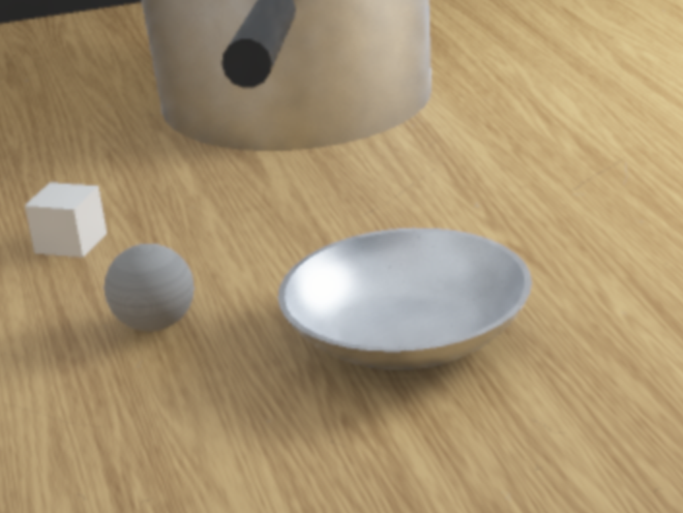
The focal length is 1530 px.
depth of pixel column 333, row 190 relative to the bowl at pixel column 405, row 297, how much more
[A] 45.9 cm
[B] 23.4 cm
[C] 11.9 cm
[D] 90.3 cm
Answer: [C]
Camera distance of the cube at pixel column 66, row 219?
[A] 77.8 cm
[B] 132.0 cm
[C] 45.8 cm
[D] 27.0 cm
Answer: [A]
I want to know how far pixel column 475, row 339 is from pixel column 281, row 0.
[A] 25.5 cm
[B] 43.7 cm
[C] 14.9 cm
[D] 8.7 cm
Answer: [A]
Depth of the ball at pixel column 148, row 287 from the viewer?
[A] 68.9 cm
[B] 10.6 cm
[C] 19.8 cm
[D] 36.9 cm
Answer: [A]
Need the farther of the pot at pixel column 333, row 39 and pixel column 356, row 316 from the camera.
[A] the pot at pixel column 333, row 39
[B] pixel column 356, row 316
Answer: [A]
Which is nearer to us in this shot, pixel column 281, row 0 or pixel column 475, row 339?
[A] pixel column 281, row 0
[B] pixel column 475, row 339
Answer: [B]
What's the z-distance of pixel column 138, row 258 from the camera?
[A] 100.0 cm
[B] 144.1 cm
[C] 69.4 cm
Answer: [C]
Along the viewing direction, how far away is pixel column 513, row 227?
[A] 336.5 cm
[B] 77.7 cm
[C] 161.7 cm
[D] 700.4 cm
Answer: [B]
